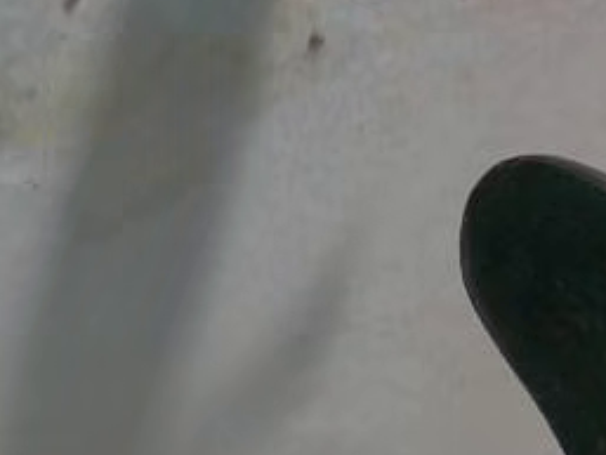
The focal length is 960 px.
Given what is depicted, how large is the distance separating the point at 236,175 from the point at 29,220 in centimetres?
5.6

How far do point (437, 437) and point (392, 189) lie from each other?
4.77 inches

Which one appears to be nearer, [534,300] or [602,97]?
[534,300]

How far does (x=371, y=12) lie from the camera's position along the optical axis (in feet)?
0.785

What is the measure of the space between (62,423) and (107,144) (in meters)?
0.078

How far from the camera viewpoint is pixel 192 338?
0.256 metres

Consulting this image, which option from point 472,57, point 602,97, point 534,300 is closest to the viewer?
point 534,300

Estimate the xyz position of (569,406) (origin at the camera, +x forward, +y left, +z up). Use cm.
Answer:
(9.5, -2.4, -1.6)

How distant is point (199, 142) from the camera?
22.5 centimetres

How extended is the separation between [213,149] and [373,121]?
5.1cm

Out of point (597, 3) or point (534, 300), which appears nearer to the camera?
point (534, 300)

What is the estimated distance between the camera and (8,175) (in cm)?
19.5

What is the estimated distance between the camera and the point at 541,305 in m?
0.098

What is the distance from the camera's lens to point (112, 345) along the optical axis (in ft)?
0.785

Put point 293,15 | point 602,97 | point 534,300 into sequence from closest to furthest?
point 534,300, point 293,15, point 602,97

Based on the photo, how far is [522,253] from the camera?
0.332 feet

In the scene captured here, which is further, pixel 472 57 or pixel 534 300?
pixel 472 57

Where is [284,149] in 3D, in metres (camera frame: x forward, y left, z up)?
(0.244, 0.005, 0.019)

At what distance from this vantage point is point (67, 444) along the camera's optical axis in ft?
0.806

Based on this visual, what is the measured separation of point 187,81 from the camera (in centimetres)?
21.3

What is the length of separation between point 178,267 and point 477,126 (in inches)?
4.00

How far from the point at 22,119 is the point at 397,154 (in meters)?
0.116

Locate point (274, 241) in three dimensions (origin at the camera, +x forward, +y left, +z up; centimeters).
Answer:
(25.8, 0.8, -0.4)
